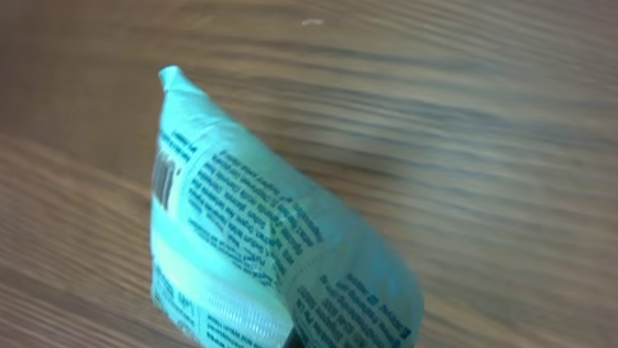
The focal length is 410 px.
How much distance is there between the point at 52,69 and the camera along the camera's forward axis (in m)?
0.242

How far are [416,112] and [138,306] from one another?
0.595 feet

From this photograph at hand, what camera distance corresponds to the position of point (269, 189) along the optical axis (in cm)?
9.4

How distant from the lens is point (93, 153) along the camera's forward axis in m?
0.236

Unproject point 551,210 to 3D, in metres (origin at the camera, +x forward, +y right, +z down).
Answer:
(0.199, 0.123, 0.019)

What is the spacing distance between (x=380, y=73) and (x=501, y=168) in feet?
0.260

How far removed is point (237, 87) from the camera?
8.92 inches

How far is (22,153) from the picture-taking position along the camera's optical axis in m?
0.242

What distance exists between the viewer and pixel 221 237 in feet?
0.318

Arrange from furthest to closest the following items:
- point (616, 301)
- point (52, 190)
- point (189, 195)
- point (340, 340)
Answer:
point (52, 190) > point (616, 301) > point (189, 195) > point (340, 340)

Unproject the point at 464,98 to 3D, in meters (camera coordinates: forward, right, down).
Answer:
(0.209, 0.080, -0.039)

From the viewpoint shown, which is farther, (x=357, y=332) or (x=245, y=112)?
(x=245, y=112)

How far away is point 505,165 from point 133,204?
0.198 metres

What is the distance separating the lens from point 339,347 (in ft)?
0.228

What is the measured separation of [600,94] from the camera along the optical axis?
7.84 inches

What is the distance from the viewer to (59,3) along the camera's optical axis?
24.4 cm

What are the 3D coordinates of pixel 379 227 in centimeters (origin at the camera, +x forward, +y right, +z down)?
(21.1, 3.7, 2.8)

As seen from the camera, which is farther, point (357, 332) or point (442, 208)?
point (442, 208)

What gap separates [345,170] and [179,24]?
0.396 ft

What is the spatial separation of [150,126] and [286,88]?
77 mm

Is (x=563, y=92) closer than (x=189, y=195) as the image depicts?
No

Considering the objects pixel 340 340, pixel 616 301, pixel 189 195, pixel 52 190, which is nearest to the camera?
pixel 340 340

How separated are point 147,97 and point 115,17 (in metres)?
0.049
